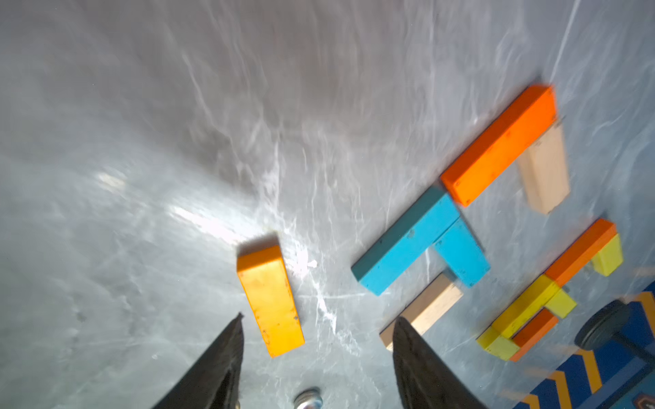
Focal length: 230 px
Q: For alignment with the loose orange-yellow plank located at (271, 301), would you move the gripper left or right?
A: left
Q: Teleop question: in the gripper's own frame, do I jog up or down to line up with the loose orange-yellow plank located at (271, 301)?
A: down
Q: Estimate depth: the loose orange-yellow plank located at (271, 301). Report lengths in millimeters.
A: 156
